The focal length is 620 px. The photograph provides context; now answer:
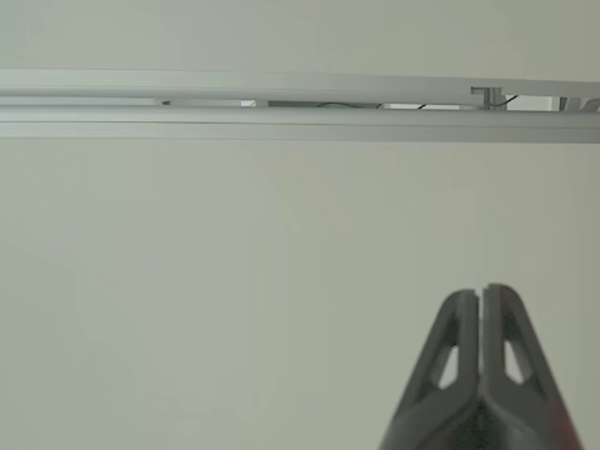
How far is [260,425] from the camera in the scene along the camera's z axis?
0.86 m

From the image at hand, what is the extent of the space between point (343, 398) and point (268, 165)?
1.053 ft

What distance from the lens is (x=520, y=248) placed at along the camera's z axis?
0.69m

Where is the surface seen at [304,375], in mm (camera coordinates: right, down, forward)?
(9, 190, 814)

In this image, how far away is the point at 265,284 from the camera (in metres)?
0.77

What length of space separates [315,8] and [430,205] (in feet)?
0.79

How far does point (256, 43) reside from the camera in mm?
671

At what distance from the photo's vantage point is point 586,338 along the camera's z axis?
726 mm

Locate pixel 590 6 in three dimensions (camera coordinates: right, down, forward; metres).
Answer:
(0.289, -0.223, 0.572)

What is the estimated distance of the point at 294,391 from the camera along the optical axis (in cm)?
82.8

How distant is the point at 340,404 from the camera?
82.3cm

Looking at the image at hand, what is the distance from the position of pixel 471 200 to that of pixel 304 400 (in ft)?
1.14

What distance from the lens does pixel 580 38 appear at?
0.59 metres

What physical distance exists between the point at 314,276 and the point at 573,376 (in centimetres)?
35.5

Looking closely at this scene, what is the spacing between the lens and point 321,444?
85.6 centimetres

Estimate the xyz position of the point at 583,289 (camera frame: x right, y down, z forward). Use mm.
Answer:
(336, 81, 697)
